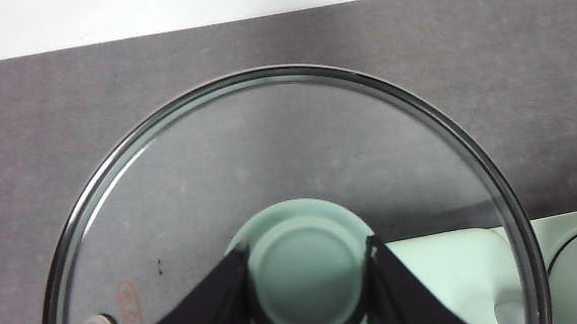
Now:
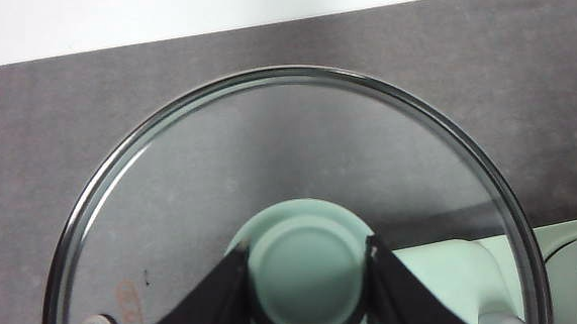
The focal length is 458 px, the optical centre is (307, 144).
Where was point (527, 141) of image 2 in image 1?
[542, 130]
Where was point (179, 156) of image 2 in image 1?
[191, 147]
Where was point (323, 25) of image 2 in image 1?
[334, 14]
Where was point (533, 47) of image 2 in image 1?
[547, 34]
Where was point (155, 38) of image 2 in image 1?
[165, 29]
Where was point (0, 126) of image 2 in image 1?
[14, 118]
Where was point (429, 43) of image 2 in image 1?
[442, 31]
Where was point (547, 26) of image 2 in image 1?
[562, 12]
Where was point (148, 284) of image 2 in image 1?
[161, 273]
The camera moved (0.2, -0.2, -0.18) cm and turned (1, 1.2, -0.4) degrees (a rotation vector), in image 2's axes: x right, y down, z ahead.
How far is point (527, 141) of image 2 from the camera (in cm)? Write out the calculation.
Match in image 1: (542, 130)
Lens distortion: small
With the camera's turn undone = (542, 130) rotated by (-1, -1.2, 0.4) degrees = (530, 140)
Shift in x = 530 − 527 = 3 px, too small to triangulate
Depth by eye ≈ 50.4 cm
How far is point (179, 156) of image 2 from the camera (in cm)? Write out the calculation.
Match in image 1: (191, 147)
Lens distortion: small
With the camera's turn undone = (191, 147) rotated by (-1, -1.2, 0.4) degrees = (181, 154)
Shift in x = 181 − 179 = 2 px, too small to triangulate
Depth by eye ≈ 47.4 cm
